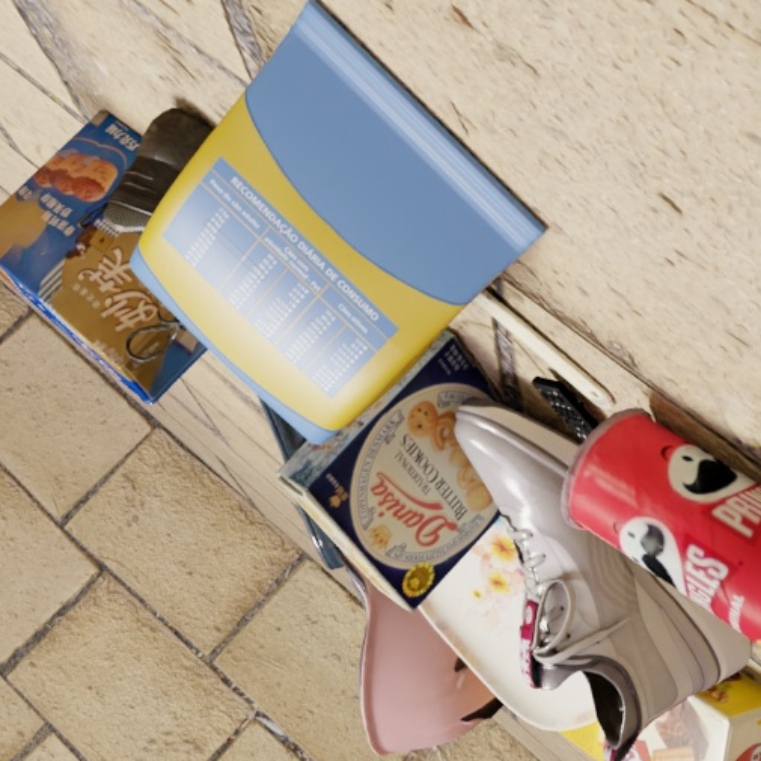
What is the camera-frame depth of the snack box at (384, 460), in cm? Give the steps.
Opposite edges: (321, 531), (493, 392)
Real span across the line of sight ~ 14.8 cm
Apparent span = sqrt((493 - 321)**2 + (531 - 392)**2) = 221 px
Focal length ~ 1380 px
Depth = focal length * real span / apparent span = 1380 * 14.8 / 221 = 92.4 cm
